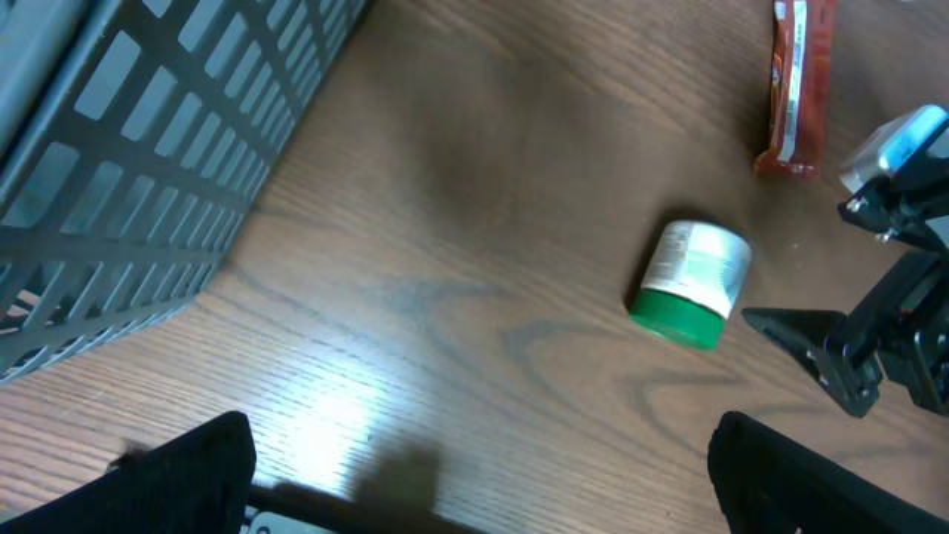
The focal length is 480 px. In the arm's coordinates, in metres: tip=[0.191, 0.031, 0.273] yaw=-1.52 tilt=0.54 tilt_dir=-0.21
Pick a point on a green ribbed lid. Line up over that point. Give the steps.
Green ribbed lid: pixel (670, 316)
Spot straight below the gripper: (419, 334)
Error right in the picture ~ 0.178 m
Error up in the picture ~ 0.016 m
Picture right, in the arm's axes = (cos(yaw), sin(yaw)) = (cos(-1.52), sin(-1.52)) = (0.051, -0.999)
Picture up, in the arm's axes = (-sin(yaw), cos(yaw)) = (0.999, 0.051)
Move = error right * picture right + error up * picture up = 0.178 * (0.051, -0.999) + 0.016 * (0.999, 0.051) = (0.025, -0.177) m
New position = tip + move = (0.191, 0.031) + (0.025, -0.177) = (0.216, -0.146) m
Length of the move = sqrt(0.025**2 + (-0.177)**2) = 0.179 m
Lined up before the move (within 0.02 m)? 0.179 >= 0.02, so no
